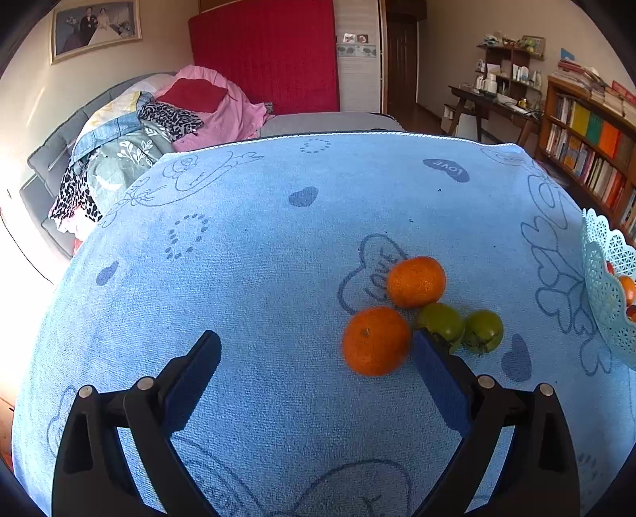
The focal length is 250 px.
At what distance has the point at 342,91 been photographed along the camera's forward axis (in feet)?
8.339

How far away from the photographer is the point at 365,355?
0.118 m

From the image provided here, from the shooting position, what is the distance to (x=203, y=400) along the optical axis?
121mm

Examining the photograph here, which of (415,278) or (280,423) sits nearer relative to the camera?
(280,423)

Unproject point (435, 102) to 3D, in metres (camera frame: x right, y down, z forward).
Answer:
(2.098, -2.813, 3.245)

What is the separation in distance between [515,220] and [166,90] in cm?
196.3

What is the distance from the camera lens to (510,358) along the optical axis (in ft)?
0.399

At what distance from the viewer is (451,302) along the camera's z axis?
0.159m

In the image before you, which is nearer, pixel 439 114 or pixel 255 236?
pixel 255 236

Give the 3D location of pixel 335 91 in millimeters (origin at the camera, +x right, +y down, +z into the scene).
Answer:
(235, -2008, 2357)

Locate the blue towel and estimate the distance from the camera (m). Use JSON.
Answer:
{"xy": [258, 259], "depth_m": 0.199}

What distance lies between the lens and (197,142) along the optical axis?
3.103 ft

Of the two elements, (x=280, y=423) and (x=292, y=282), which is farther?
(x=292, y=282)

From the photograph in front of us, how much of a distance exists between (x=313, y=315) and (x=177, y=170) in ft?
1.152

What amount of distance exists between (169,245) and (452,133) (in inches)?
115.24

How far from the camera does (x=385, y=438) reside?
0.104m

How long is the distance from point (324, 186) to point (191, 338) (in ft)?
0.682

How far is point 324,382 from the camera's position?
13.1cm
